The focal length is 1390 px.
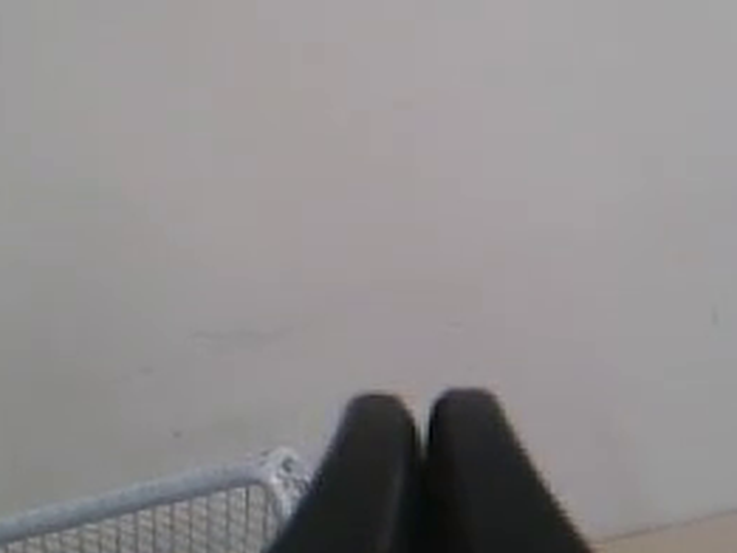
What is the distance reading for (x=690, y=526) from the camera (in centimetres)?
74.3

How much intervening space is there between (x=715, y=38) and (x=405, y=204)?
17.9 cm

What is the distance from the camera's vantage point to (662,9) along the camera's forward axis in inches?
25.97

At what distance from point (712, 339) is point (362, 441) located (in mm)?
629

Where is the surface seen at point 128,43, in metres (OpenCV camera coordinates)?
(-0.125, -0.121, 0.722)

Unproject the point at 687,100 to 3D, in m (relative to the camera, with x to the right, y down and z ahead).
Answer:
(0.157, -0.086, 0.672)

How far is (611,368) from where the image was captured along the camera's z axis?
2.383 ft

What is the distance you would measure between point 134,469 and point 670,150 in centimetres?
34.9

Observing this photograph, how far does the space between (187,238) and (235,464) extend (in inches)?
5.66

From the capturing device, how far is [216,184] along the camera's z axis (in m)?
0.737

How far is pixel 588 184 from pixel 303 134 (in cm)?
14.9

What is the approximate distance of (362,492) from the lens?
0.098 meters

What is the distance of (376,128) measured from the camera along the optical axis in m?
0.709

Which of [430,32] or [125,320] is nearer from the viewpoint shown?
[430,32]

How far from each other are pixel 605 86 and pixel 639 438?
0.189 meters

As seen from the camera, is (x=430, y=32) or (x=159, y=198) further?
(x=159, y=198)

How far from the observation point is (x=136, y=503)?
0.668 m

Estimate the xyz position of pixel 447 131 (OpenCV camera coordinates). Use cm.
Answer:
(4.0, -7.4, 70.1)

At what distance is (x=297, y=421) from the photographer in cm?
77.3

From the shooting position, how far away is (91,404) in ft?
2.612
